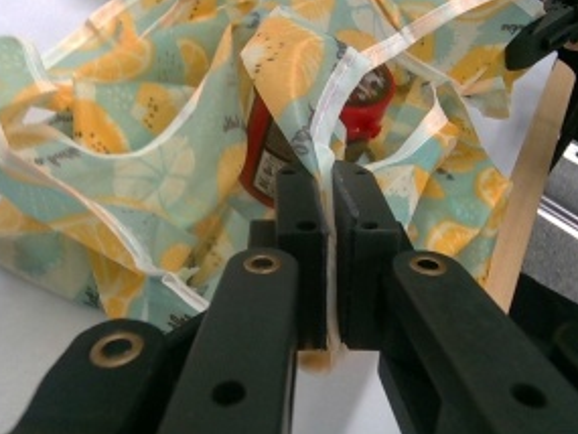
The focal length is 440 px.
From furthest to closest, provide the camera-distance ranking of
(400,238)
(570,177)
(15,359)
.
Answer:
(570,177)
(15,359)
(400,238)

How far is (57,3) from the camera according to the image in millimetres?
298

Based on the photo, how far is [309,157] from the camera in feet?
0.370

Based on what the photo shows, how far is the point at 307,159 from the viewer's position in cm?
11.4

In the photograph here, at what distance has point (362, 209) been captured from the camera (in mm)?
90

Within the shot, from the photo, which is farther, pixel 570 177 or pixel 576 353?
pixel 570 177

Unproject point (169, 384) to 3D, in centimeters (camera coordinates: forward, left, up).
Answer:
(6.2, 1.7, -2.4)

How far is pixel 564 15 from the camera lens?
24.9cm

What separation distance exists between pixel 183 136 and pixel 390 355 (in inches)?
4.98

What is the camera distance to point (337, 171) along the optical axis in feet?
0.355

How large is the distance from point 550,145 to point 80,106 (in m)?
0.361

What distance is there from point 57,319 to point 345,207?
14.0 centimetres

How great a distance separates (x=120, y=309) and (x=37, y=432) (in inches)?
5.00

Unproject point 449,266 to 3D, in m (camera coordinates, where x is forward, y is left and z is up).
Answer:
(0.076, -0.028, -0.009)

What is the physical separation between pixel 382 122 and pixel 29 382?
6.90 inches

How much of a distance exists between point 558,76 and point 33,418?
541 millimetres

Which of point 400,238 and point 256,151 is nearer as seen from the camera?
point 400,238

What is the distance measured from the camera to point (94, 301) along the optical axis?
0.579ft

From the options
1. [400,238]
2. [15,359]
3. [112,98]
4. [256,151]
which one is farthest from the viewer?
[256,151]

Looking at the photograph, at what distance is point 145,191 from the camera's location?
0.552 ft

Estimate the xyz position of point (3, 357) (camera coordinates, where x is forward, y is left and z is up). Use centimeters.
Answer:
(16.3, 10.6, -5.2)

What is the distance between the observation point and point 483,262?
0.234 meters

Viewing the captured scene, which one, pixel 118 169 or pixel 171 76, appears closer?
pixel 118 169
